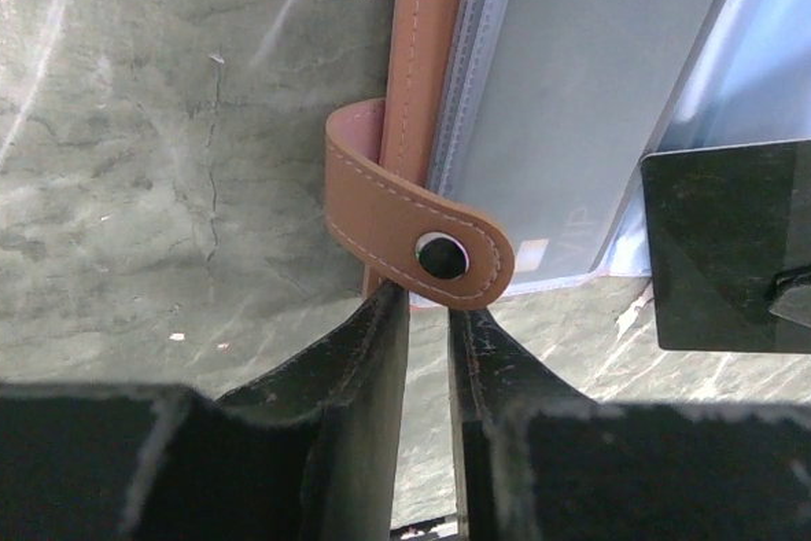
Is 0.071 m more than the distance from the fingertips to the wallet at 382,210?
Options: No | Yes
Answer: Yes
